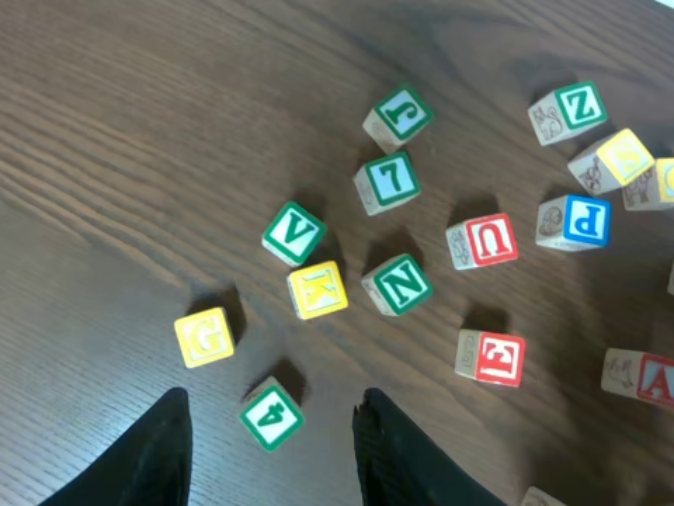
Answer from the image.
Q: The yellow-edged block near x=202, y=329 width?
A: 3.0 centimeters
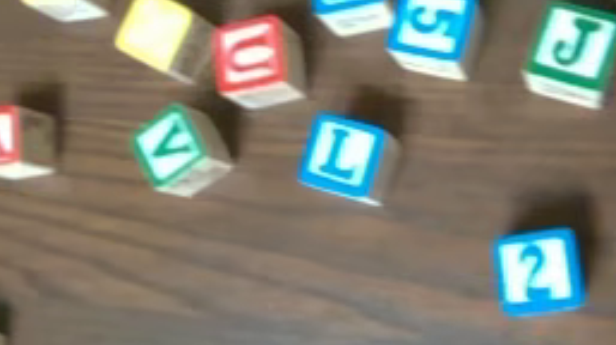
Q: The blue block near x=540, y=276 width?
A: 3.1 centimeters
